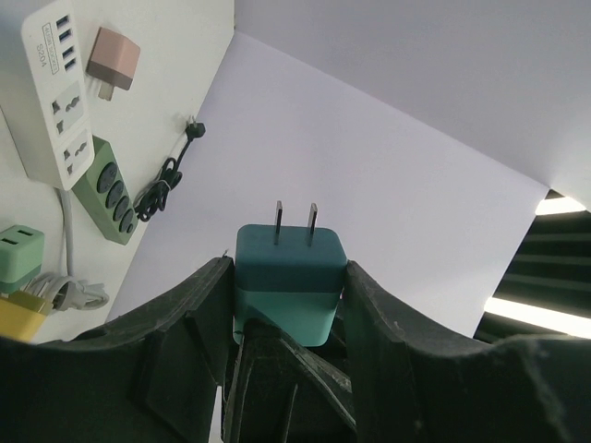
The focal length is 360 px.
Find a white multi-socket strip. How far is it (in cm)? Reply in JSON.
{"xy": [43, 103], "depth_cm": 23.9}
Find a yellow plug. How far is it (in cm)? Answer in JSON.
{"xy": [23, 311], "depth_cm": 32.9}
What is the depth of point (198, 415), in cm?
9.4
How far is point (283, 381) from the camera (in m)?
0.141
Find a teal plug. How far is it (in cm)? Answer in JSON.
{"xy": [21, 242], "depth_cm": 29.6}
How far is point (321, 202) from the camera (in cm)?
86.7
